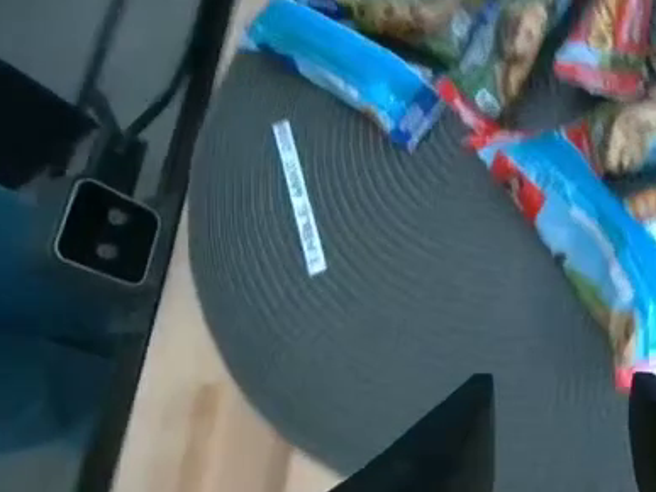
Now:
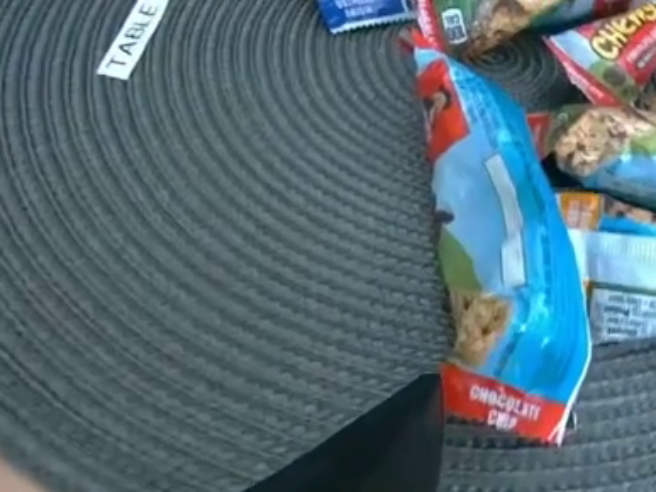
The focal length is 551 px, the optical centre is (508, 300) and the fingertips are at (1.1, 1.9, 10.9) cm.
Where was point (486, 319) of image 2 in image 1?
[623, 327]
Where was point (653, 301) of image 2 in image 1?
out of view
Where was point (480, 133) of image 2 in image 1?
[553, 194]
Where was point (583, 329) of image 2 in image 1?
out of view
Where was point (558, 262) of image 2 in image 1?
[649, 265]
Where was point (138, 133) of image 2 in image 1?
[356, 299]
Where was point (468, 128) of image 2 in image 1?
[543, 194]
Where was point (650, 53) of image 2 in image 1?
[637, 20]
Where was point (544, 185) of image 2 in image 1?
[614, 205]
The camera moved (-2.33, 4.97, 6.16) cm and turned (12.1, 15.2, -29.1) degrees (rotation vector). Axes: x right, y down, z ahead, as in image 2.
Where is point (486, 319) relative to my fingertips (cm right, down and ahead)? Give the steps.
In image 1: (623, 327)
Lens distortion: small
Corrected for the turn = (623, 327) rotated by (-12.1, -15.2, 29.1) degrees = (424, 459)
Parallax in y = 459 - 319 = 140 px
Pixels from centre = 459 - 300 = 159 px
Depth = (focal length * move down - pixels from centre * move ahead) / parallax = (551 * 4.97 - 159 * 6.16) / 140 = (2738.47 - 979.44) / 140 = 1759.03 / 140 = 12.6 cm
Right of the camera = (x - centre x) * depth / focal length = (486 - 508) * 12.6 / 551 = -0.5 cm
Down from the camera = (y - centre y) * depth / focal length = (319 - 300) * 12.6 / 551 = 0.4 cm
Offset = (right, down, depth) - fingertips = (-0.5, 0.4, 12.6) - (1.1, 1.9, 10.9) = (-1.6, -1.5, 1.7) cm
Between the fingers? no
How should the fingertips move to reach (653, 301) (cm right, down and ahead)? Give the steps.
In image 1: out of view, so can't triangulate
Depth ≈ 14.5 cm
Right of the camera = (x - centre x) * depth / focal length = (653 - 508) * 14.5 / 551 = 3.8 cm
Down from the camera = (y - centre y) * depth / focal length = (301 - 300) * 14.5 / 551 = 0.0 cm
Offset = (right, down, depth) - fingertips = (3.8, 0.0, 14.5) - (1.1, 1.9, 10.9) = (2.7, -1.9, 3.6) cm
Between the fingers? no
